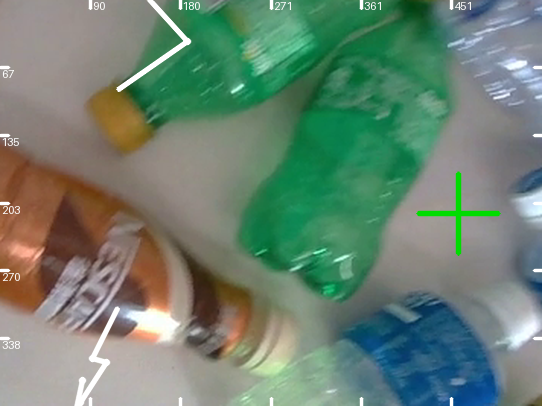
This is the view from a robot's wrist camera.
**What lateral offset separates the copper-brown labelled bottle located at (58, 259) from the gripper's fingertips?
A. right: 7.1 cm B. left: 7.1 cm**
B. left: 7.1 cm

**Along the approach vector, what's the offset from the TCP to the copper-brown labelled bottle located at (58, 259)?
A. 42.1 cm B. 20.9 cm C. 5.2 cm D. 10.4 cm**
D. 10.4 cm

